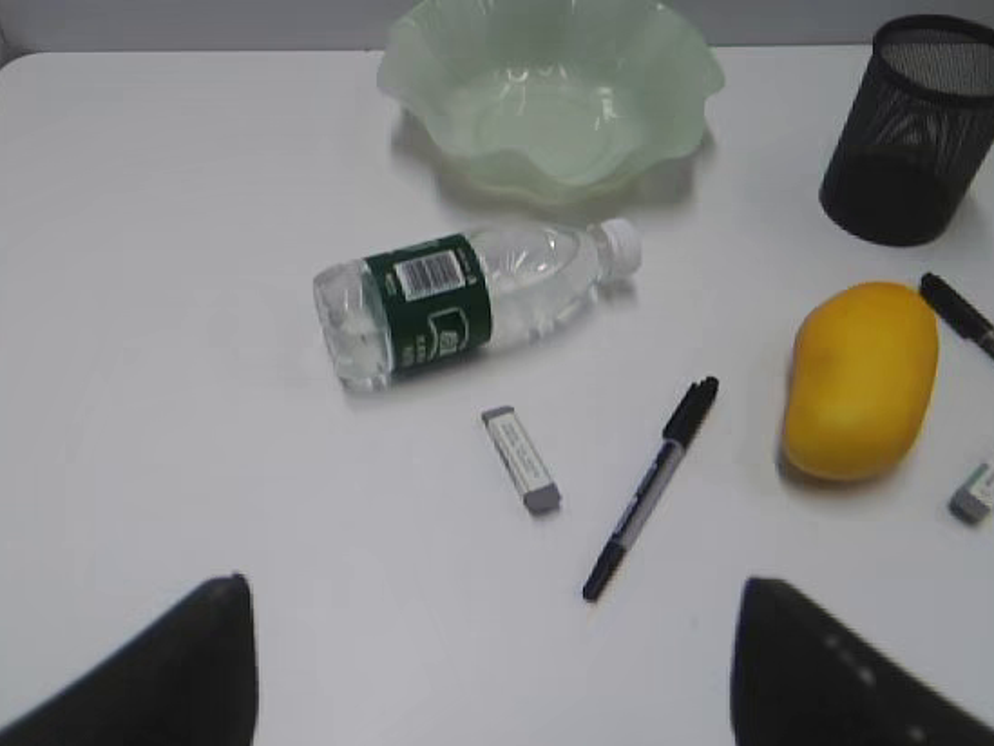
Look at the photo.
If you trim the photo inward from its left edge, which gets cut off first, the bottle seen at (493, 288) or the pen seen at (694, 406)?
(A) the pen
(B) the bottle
(B)
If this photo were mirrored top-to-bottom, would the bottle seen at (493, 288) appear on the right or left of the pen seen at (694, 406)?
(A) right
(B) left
(B)
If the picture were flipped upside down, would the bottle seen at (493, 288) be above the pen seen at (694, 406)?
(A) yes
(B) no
(B)
